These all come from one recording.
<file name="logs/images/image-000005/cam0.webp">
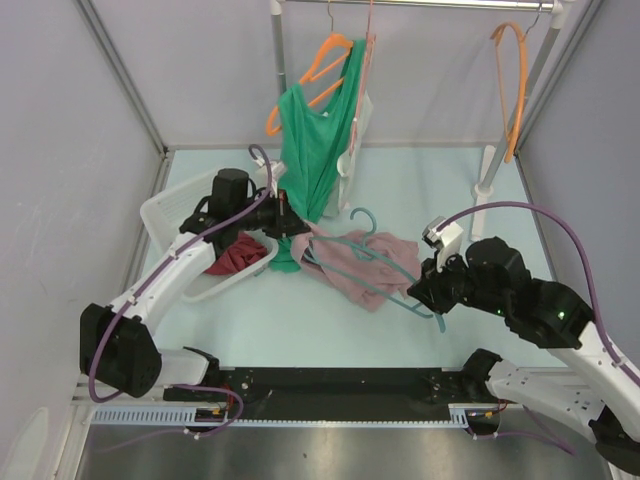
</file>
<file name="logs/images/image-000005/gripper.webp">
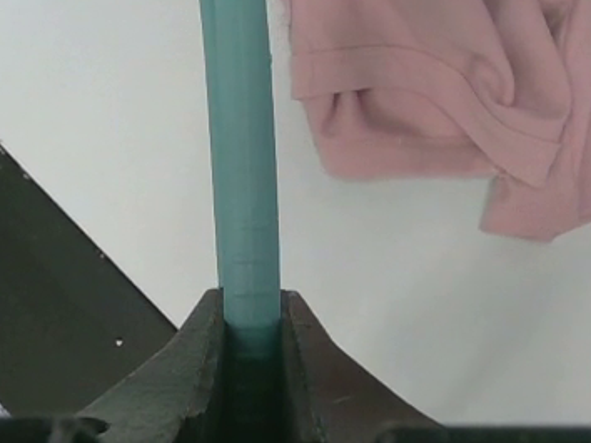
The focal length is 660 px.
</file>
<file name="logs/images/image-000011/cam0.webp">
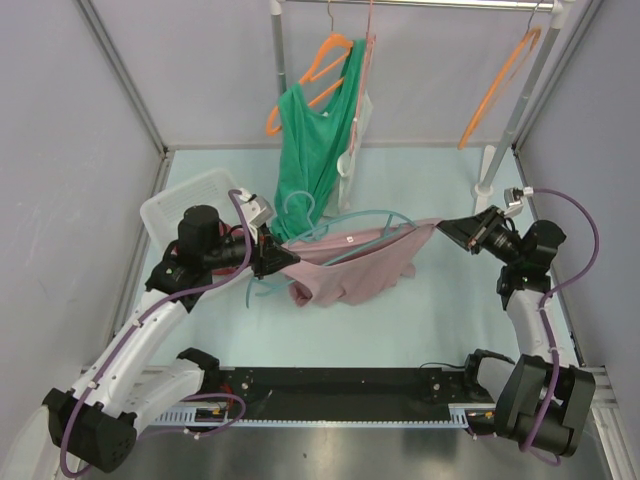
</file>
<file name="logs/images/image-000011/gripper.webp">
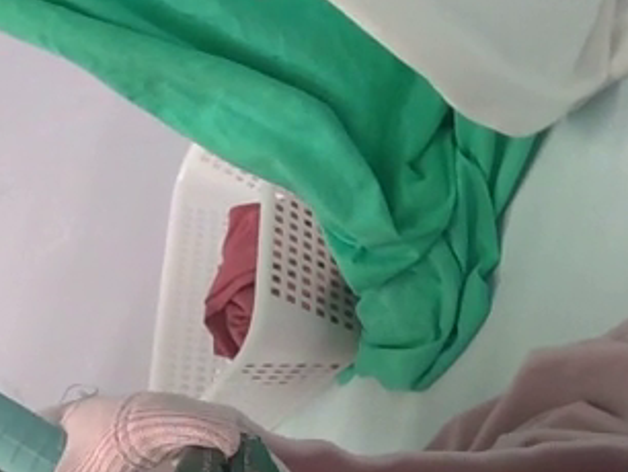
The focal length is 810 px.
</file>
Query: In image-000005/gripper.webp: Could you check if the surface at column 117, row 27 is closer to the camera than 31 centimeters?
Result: No
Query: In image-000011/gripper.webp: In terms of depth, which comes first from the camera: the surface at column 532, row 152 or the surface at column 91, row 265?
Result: The surface at column 532, row 152
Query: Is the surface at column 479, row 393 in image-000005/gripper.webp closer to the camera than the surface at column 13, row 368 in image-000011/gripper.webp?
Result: Yes
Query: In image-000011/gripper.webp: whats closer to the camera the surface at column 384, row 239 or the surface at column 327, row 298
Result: The surface at column 384, row 239
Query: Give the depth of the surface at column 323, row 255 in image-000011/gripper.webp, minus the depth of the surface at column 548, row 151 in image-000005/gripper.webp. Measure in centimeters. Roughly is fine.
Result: 25 centimeters
